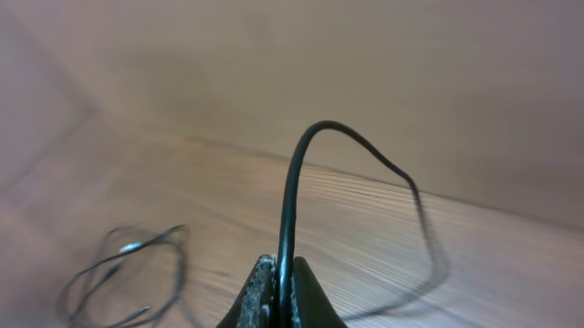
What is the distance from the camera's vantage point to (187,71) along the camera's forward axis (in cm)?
56.3

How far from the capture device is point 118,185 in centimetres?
74.8

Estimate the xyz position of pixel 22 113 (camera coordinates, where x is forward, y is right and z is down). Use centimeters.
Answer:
(89.7, -81.7, -15.0)

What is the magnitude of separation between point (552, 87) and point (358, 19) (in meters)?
0.20

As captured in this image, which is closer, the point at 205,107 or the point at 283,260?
the point at 283,260

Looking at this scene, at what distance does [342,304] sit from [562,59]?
380 millimetres

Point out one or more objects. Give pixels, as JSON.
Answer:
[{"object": "single cable", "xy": [291, 182]}]

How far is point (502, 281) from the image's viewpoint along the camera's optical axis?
39.0 cm

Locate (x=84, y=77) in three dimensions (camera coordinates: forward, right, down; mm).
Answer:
(846, -592, -244)

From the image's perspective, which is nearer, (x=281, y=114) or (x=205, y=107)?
(x=281, y=114)

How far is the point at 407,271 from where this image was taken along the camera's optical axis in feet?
1.42

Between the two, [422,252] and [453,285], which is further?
[422,252]

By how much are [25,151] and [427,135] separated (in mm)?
1144

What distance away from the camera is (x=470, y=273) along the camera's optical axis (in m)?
0.41

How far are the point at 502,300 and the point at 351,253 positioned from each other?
201mm

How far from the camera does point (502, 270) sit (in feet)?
1.31

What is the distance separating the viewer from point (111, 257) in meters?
0.60

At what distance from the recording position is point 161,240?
59.7 cm
